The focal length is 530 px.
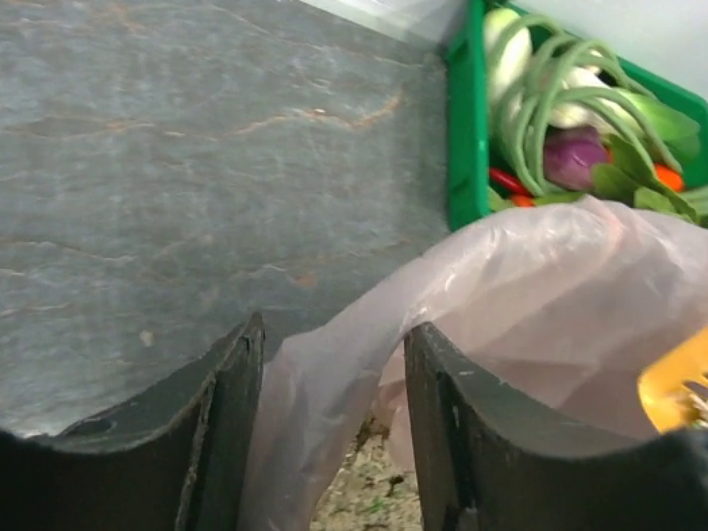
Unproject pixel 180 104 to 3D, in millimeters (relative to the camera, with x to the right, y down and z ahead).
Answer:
(-136, -126, 409)

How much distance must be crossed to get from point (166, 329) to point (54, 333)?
69mm

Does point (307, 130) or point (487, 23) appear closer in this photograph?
point (307, 130)

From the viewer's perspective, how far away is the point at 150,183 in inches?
15.12

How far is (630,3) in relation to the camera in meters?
0.522

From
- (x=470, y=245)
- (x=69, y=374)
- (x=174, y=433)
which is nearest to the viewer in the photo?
(x=174, y=433)

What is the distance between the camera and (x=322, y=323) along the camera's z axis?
0.419m

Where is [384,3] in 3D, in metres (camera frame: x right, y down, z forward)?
(0.030, -0.263, 0.525)

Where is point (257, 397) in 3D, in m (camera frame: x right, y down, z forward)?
(-0.024, 0.033, 0.134)

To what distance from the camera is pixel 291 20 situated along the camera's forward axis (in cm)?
47.7

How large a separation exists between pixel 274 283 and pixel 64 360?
0.502 ft

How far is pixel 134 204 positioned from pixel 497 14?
0.371 metres

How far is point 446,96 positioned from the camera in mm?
542

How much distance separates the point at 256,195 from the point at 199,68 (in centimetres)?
11.5

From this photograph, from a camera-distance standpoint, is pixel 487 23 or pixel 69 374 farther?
pixel 487 23

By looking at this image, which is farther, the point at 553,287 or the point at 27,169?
the point at 27,169

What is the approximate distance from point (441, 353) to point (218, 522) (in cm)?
5.3

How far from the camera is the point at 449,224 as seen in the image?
50.0 cm

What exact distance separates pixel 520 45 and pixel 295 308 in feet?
1.073

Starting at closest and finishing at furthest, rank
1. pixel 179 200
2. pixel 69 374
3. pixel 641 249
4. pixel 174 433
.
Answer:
pixel 174 433, pixel 641 249, pixel 69 374, pixel 179 200

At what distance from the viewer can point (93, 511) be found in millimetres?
52

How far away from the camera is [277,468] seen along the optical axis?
5.13 inches

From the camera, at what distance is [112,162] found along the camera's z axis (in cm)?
37.5
